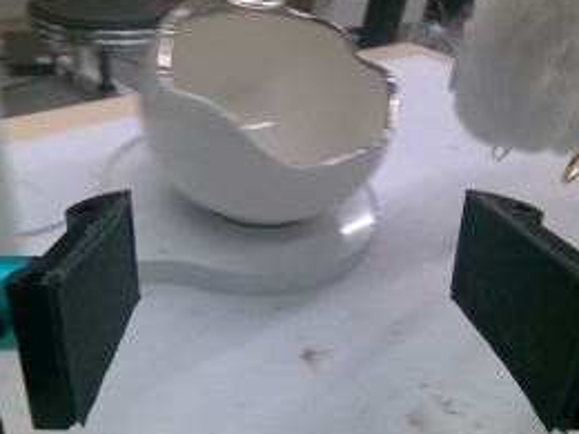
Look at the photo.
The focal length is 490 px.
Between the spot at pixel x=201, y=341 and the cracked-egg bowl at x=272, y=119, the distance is 15.8cm.
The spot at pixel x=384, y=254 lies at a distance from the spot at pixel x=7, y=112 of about 176.5cm.
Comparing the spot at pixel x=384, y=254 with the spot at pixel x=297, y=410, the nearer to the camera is the spot at pixel x=297, y=410.
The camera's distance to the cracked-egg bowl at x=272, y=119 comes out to 31.4cm.
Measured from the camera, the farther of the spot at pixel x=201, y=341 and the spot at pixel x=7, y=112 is the spot at pixel x=7, y=112.
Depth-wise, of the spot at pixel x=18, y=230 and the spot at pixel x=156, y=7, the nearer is the spot at pixel x=18, y=230.
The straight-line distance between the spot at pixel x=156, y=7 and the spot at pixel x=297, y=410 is 109.3cm.
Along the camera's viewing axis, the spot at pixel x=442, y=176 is 38.5cm out.
